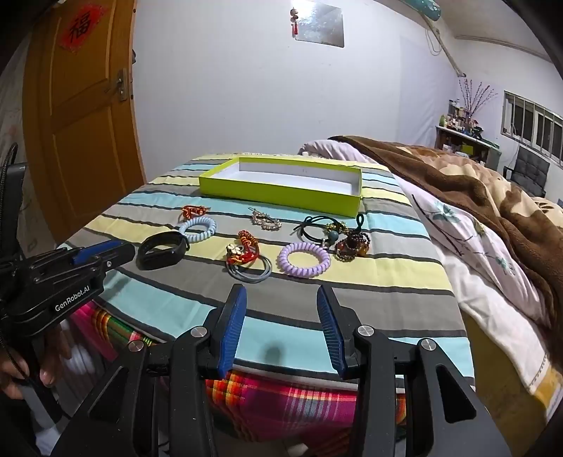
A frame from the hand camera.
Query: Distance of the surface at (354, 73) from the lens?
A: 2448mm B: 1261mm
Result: B
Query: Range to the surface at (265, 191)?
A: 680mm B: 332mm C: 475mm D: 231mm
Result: B
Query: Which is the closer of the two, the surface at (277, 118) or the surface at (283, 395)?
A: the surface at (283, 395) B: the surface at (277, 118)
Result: A
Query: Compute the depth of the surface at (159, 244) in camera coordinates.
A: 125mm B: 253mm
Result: B
